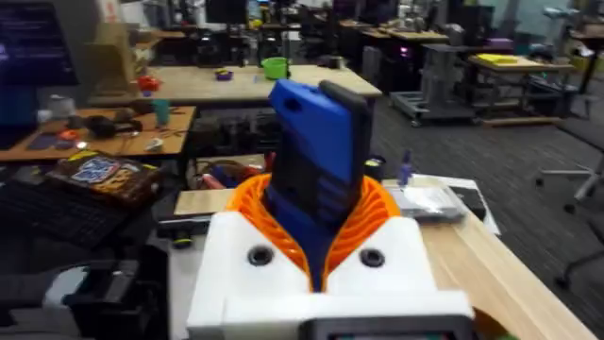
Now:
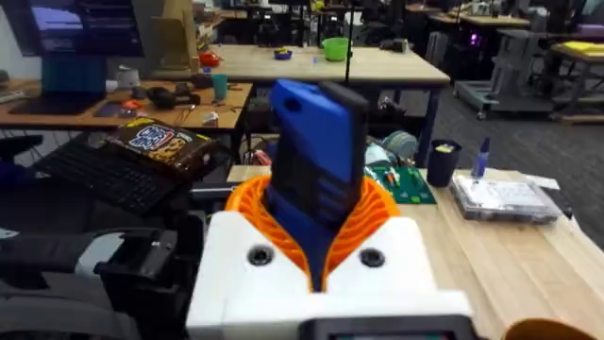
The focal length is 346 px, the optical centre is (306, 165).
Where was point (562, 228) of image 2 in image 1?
[470, 224]
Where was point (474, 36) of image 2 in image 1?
[404, 49]
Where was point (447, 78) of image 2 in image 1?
[379, 92]
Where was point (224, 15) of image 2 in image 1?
[160, 35]
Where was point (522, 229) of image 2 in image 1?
[438, 228]
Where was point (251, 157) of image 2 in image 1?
[199, 181]
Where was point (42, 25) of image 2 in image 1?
out of view
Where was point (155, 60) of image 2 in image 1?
[90, 87]
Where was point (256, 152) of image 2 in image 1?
[203, 176]
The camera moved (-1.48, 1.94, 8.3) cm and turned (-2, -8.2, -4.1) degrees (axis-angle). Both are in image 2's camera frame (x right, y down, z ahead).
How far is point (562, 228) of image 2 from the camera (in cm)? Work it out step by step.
In image 1: (470, 224)
Lens distortion: small
With the camera's turn undone = (470, 224) rotated by (2, 8.2, 4.1) degrees = (529, 230)
Parallax in x = 529 − 562 = -33 px
Pixels from centre = 529 − 306 = 223 px
Depth = (focal length × move right − pixels from centre × move ahead) ÷ parallax = (346 × (-1.48) − 223 × 8.3) ÷ (-33) = (-512.08 − 1850.9) ÷ (-33) = -2362.98 ÷ (-33) = 71.6 cm
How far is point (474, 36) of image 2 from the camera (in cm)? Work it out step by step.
In image 1: (404, 49)
Lens distortion: small
With the camera's turn undone = (404, 49) rotated by (2, 8.2, 4.1) degrees = (471, 38)
Parallax in x = 471 − 474 = -3 px, too small to triangulate
Depth ≈ 444.8 cm
